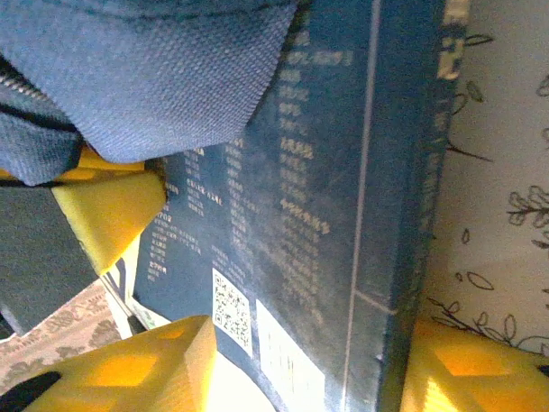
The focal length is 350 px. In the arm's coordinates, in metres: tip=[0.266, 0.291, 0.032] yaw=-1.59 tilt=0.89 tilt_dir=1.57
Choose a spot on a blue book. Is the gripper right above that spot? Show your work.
Blue book: at (289, 235)
Spot straight below the gripper: (298, 327)
Gap right in the image ≈ -0.004 m
Gap up in the image ≈ 0.027 m
Image right, in the arm's axes = (cos(yaw), sin(yaw)) = (cos(-1.59), sin(-1.59)) = (-0.019, -1.000)
Image up, in the arm's axes = (-sin(yaw), cos(yaw)) = (1.000, -0.019)
Move = gap right · image right + gap up · image up = -0.004 · (-0.019, -1.000) + 0.027 · (1.000, -0.019) = (0.027, 0.003) m
Goal = tip + move = (0.266, 0.291) + (0.027, 0.003) = (0.293, 0.294) m
Distance to move = √(0.027² + 0.003²) = 0.027 m
Lined up (within 0.02 m)? 0.027 ≥ 0.02, so no
